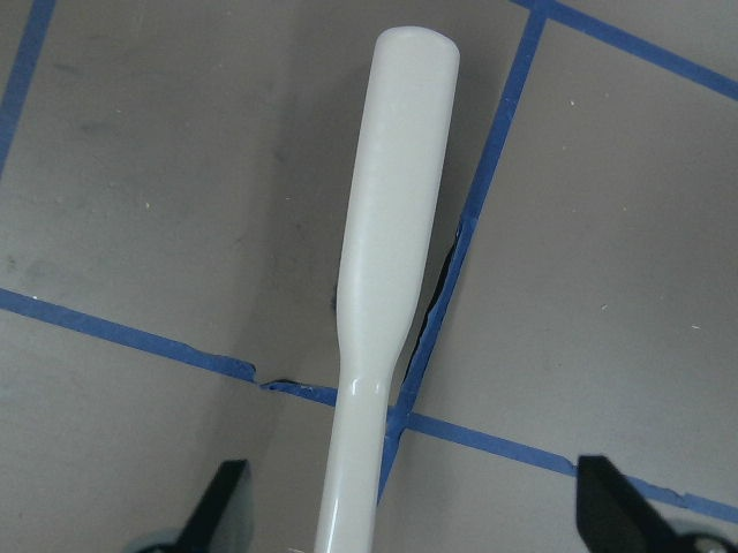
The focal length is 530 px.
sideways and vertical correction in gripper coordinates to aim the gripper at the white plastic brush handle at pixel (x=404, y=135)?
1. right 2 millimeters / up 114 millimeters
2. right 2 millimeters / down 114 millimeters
1

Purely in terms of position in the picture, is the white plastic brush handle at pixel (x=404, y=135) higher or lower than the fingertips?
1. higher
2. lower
1

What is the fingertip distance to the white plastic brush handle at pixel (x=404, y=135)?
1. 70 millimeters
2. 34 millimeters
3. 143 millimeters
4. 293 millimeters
3

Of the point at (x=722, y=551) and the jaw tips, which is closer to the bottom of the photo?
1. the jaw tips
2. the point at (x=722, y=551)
2

